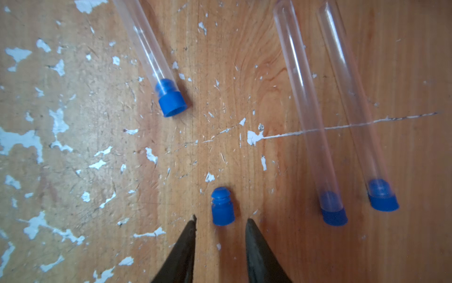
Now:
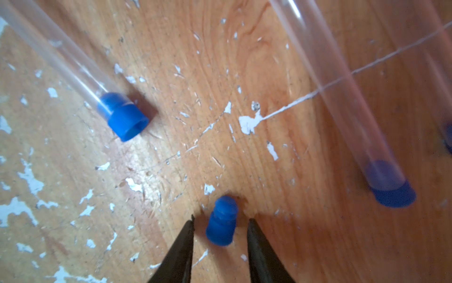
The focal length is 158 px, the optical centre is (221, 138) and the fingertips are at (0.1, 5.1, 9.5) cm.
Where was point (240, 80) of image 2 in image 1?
[255, 106]
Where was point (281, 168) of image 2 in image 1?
[267, 178]
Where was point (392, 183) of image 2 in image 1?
[335, 207]
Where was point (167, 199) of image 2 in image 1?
[174, 176]
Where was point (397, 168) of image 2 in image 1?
[339, 199]
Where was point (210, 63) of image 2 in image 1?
[240, 88]
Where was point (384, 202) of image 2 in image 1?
[328, 221]
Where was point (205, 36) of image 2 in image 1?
[242, 70]
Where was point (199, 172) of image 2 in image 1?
[207, 161]
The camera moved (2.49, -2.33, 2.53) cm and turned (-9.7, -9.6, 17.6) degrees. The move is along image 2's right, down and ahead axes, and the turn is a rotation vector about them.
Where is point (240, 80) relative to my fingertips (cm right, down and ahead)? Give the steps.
Same point in image 1: (255, 106)
Lens distortion: small, but non-square pixels can throw off triangulation
Depth: about 8.6 cm
Right of the camera: about 1.0 cm
Down from the camera: about -2.9 cm
From the fingertips = (right, down, depth) - fingertips = (1.0, -2.9, 8.6) - (0.1, 5.1, 9.5) = (0.9, -8.0, -0.9) cm
Between the fingers? no
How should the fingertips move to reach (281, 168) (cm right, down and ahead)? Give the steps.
Same point in image 1: (267, 178)
Lens distortion: small
With the camera's turn undone = (267, 178) rotated by (9.7, 9.6, -17.6) degrees = (302, 132)
Shift in y = 132 - 168 = -36 px
Pixels from centre = 132 - 138 = -6 px
Depth = (focal length * move down - pixels from centre * move ahead) / shift = (158 * (-2.33) - (-6) * 2.53) / (-36) = (-368.14 - (-15.18)) / (-36) = -352.96 / (-36) = 9.8 cm
Right of the camera = (x - centre x) * depth / focal length = (281 - 221) * 9.8 / 158 = 3.7 cm
Down from the camera = (y - centre y) * depth / focal length = (168 - 138) * 9.8 / 158 = 1.9 cm
From the fingertips = (right, down, depth) - fingertips = (3.7, 1.9, 9.8) - (0.1, 5.1, 9.5) = (3.6, -3.2, 0.3) cm
Between the fingers? no
